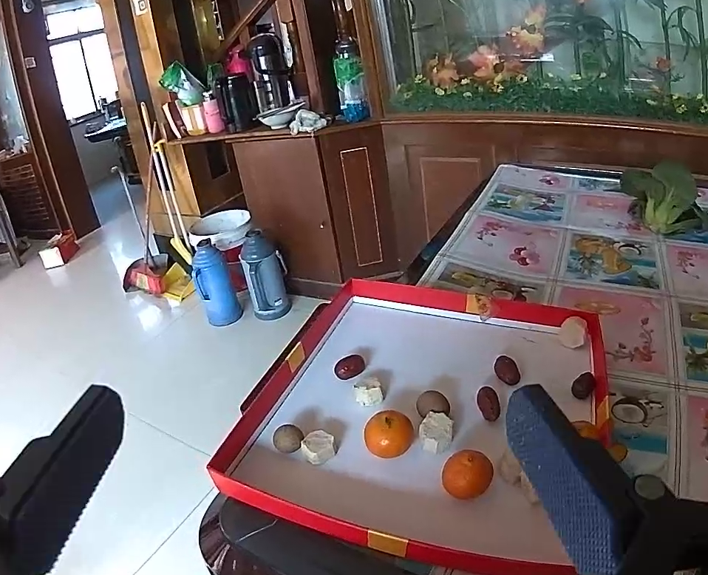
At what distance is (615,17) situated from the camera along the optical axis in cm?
109.5

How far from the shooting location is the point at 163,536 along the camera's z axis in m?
1.032

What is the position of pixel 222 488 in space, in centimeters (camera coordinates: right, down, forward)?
(-9.1, 14.5, 29.2)

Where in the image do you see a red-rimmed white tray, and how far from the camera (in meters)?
(406, 543), 0.235 meters

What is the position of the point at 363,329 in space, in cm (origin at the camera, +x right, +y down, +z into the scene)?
(0.9, 4.2, 44.7)

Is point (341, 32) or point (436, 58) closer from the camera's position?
point (436, 58)

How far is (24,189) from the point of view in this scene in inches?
121.57

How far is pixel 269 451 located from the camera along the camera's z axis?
1.072ft

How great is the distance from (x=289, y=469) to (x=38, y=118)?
3583 mm

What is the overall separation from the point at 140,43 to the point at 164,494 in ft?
6.276

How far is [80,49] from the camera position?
12.792ft

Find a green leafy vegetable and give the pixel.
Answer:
[664, 199]

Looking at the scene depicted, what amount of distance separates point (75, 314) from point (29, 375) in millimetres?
518

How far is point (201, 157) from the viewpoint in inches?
80.96

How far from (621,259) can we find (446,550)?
0.452 metres

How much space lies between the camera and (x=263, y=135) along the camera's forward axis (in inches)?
63.26

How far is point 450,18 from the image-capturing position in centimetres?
133.9

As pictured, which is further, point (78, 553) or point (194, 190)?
point (194, 190)

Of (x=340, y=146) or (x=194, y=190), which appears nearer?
(x=340, y=146)
